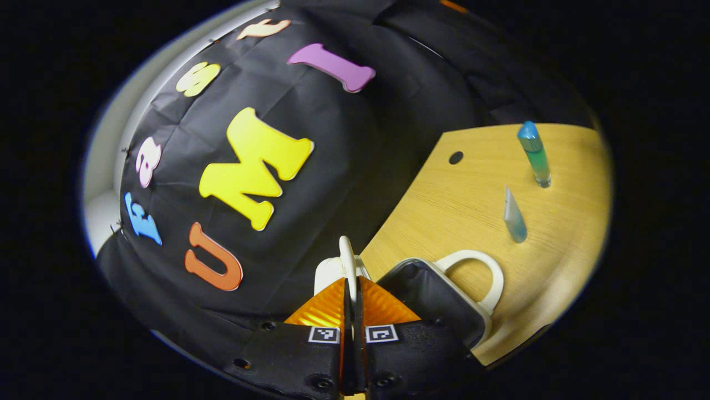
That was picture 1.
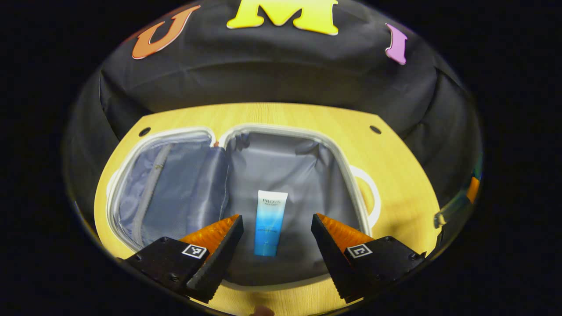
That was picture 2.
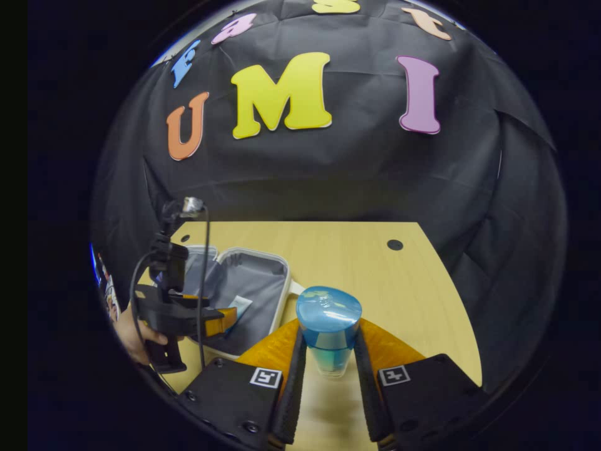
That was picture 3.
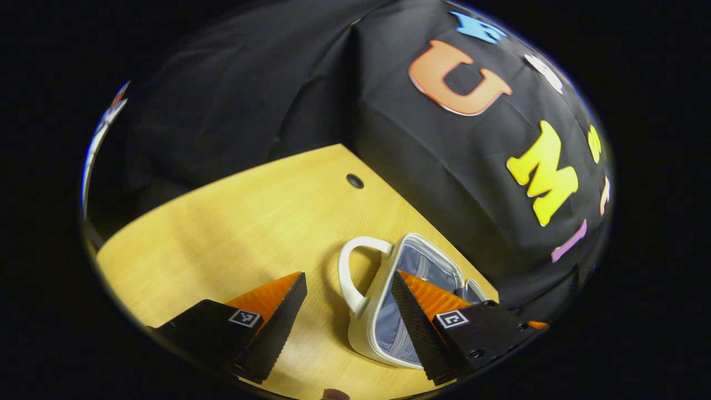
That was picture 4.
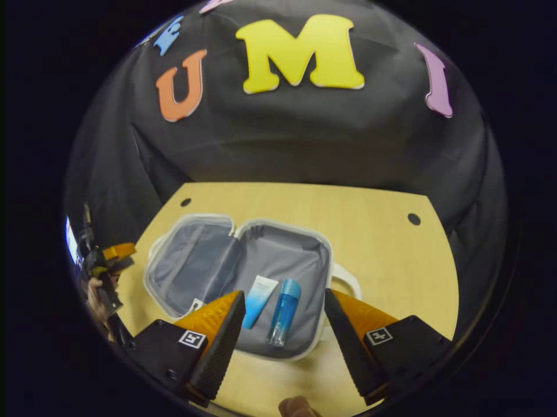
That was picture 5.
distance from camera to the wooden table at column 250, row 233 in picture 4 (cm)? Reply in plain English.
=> 18.1 centimetres, roughly.
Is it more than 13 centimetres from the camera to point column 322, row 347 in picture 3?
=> no
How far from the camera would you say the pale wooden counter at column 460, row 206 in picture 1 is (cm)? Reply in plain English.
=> Around 34.8 centimetres.
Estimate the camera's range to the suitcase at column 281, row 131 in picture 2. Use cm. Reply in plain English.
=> It's 25.0 centimetres away.
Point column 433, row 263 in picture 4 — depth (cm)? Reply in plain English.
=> Around 31.9 centimetres.
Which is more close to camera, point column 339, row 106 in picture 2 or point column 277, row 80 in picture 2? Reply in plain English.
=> Pretty sure it's point column 277, row 80 in picture 2.
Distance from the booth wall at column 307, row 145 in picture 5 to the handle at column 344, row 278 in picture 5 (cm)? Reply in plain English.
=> Approximately 46.6 centimetres.
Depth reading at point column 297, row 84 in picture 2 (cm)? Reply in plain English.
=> It's about 40.2 centimetres away.
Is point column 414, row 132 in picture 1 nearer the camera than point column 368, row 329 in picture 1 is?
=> no
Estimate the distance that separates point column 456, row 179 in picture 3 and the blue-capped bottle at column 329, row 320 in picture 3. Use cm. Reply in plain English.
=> About 79.0 centimetres.
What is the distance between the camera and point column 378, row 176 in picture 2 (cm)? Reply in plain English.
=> Maybe 28.3 centimetres.
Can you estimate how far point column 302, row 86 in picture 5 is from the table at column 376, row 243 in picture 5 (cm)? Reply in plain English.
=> roughly 53.2 centimetres
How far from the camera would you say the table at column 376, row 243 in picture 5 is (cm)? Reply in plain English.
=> It's about 41.0 centimetres away.
